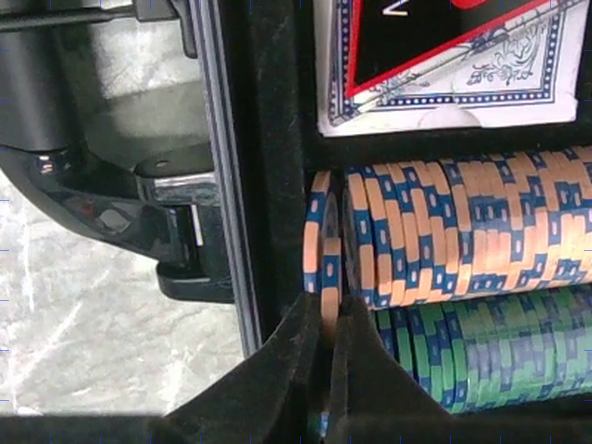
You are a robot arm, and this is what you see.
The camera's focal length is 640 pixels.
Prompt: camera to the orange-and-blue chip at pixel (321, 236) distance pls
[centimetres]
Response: 14.9cm.

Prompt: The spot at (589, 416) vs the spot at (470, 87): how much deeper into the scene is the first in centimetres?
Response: 5.3cm.

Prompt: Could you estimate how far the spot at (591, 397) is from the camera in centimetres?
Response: 20.4cm.

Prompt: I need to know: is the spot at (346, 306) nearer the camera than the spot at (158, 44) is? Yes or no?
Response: Yes.

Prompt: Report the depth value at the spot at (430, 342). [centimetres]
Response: 18.0cm.

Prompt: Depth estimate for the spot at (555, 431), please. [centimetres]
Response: 3.2cm.

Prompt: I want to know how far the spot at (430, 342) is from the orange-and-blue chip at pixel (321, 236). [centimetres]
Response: 5.5cm.

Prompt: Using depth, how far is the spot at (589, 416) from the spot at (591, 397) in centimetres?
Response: 0.8cm.

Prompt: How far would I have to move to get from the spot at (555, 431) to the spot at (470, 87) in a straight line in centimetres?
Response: 13.3cm.

